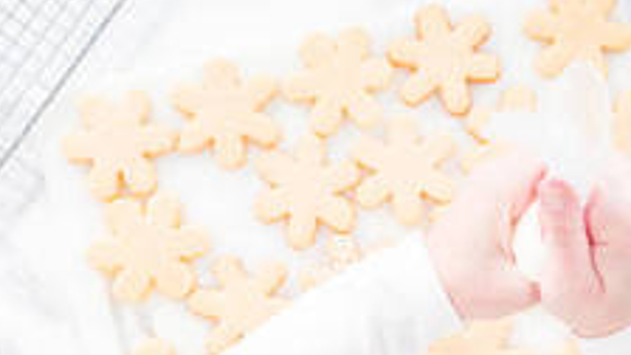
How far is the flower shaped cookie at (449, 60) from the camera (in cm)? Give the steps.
Endpoints: (387, 59), (497, 60)
Actual size ≈ 8.0 cm
Size in the image = √((497 - 387)² + (60 - 59)²) = 110 px
Focal length ≈ 1230 px
Depth = focal length × actual size / size in the image = 1230 × 8.0 / 110 = 89.5 cm
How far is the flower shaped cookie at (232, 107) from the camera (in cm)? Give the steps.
Endpoints: (228, 61), (228, 168)
Actual size ≈ 7.7 cm
Size in the image = 168 - 61 = 107 px
Depth = focal length × actual size / size in the image = 1230 × 7.7 / 107 = 88.5 cm
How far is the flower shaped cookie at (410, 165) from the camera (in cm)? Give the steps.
Endpoints: (403, 118), (403, 225)
Actual size ≈ 7.7 cm
Size in the image = 225 - 118 = 107 px
Depth = focal length × actual size / size in the image = 1230 × 7.7 / 107 = 88.5 cm
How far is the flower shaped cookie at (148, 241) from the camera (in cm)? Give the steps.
Endpoints: (89, 249), (208, 248)
Actual size ≈ 8.5 cm
Size in the image = √((208 - 89)² + (249 - 248)²) = 119 px
Depth = focal length × actual size / size in the image = 1230 × 8.5 / 119 = 87.9 cm
